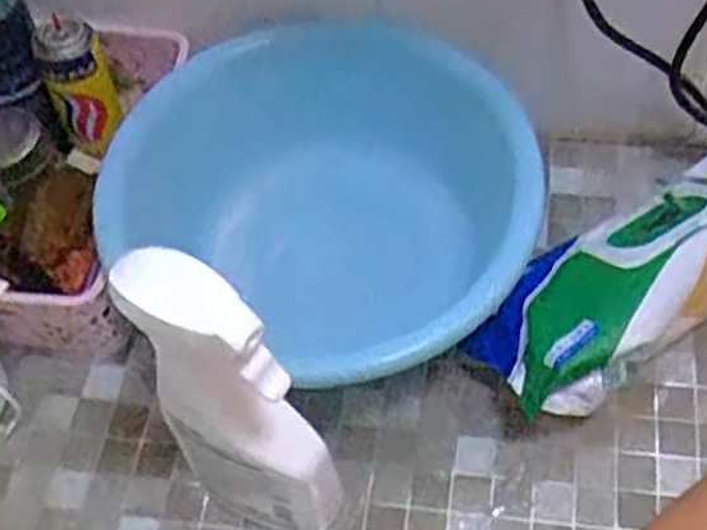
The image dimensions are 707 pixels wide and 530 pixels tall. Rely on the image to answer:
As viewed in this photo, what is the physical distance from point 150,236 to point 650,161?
16.28 inches

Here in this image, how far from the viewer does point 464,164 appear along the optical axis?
71.0 cm

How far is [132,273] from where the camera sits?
1.392 feet

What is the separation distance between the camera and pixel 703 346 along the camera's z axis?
25.77 inches

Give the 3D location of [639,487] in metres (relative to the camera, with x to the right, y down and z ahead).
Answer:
(0.183, 0.142, 0.597)

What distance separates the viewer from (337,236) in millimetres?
798

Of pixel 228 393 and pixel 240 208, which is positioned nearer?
pixel 228 393

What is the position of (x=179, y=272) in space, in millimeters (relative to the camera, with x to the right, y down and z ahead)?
(-76, 3, 420)

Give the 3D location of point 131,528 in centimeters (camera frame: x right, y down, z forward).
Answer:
(-14.1, 16.8, 61.0)

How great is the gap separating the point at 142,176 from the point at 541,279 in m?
0.35

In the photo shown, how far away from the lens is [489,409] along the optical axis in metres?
0.65

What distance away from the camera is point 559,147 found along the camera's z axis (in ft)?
2.50

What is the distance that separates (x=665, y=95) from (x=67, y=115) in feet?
1.40

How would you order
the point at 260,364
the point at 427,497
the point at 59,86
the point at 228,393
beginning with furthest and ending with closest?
the point at 59,86 → the point at 427,497 → the point at 228,393 → the point at 260,364

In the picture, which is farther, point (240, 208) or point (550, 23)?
point (240, 208)

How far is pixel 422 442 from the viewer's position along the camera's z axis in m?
0.63

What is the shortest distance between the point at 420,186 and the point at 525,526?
27.7 centimetres

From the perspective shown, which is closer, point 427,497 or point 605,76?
point 427,497

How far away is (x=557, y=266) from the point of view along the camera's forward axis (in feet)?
1.91

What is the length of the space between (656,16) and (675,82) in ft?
0.24

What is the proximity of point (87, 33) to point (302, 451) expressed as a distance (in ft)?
1.08

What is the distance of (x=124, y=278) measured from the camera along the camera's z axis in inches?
16.70

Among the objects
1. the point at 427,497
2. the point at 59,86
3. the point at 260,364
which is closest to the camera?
the point at 260,364
